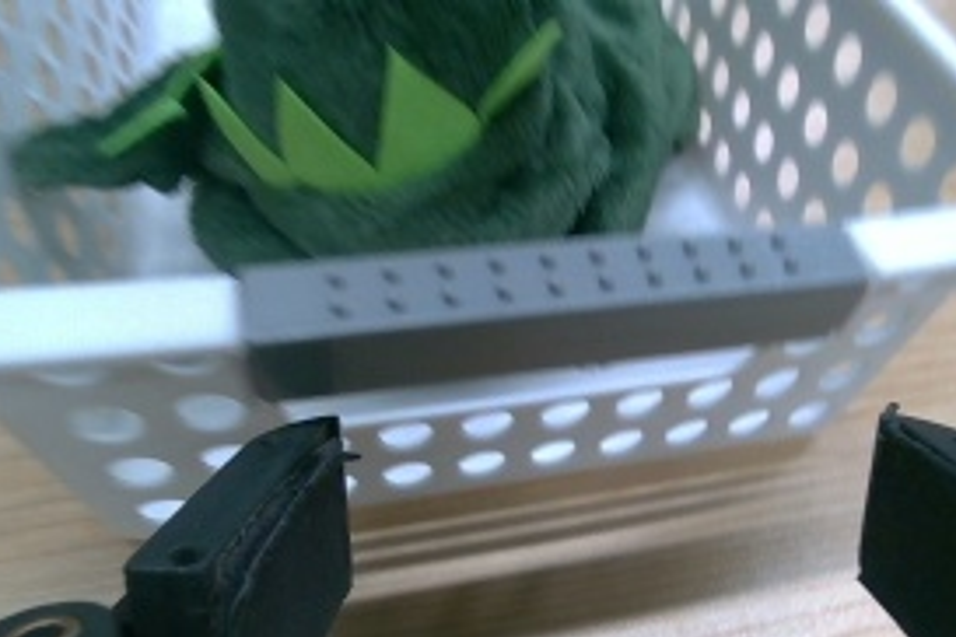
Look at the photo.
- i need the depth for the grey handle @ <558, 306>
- 9.8cm.
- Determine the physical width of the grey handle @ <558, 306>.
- 1.7cm.
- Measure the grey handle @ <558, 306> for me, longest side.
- 8.3cm.
